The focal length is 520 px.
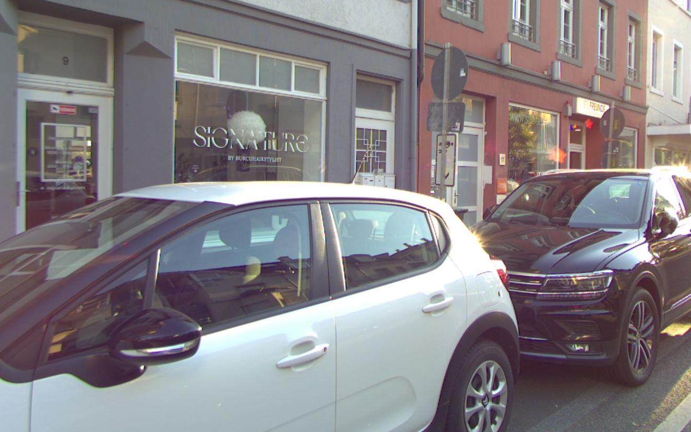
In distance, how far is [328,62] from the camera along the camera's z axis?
7639mm

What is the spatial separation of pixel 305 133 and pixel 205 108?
4078 millimetres

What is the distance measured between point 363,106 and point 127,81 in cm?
373

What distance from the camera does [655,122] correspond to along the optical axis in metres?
16.9

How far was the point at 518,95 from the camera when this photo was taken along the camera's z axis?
11.2 m

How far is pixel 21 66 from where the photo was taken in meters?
5.49

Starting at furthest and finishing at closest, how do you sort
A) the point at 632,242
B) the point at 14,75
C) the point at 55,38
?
1. the point at 55,38
2. the point at 14,75
3. the point at 632,242

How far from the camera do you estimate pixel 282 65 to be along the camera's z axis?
753 centimetres

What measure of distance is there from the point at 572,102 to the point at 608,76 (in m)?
2.71

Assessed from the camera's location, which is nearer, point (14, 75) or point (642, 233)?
point (642, 233)

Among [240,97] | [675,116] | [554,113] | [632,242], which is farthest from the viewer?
[675,116]

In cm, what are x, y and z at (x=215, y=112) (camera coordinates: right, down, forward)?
(-307, -235, 1218)

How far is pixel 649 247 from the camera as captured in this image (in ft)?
12.9

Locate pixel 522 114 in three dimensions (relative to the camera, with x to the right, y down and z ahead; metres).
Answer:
(4.84, -2.67, 13.90)

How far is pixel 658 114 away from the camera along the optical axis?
17.4m

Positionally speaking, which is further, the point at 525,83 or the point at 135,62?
the point at 525,83

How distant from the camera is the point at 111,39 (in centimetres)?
607

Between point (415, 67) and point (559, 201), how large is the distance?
11.7 feet

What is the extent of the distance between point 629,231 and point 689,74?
20.1 meters

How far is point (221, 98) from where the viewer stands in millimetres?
10727

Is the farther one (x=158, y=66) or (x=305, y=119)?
(x=305, y=119)

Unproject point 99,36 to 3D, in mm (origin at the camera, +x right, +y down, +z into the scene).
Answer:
(-2921, -2055, 6066)

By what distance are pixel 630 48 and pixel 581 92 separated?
391 centimetres
